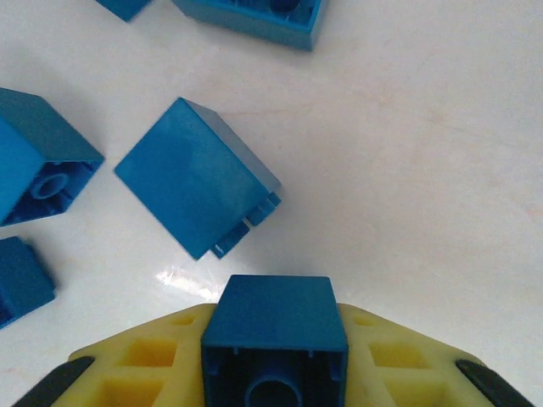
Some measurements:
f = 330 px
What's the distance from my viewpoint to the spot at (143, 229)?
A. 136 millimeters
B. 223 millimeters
A
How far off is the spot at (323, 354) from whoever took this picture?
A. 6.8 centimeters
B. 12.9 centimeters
A
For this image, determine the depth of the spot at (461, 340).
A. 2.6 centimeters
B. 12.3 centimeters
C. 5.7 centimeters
B
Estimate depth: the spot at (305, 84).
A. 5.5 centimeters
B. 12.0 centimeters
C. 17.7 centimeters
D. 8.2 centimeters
B
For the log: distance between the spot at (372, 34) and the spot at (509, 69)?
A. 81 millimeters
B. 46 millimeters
B
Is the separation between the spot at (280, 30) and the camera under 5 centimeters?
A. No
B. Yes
A
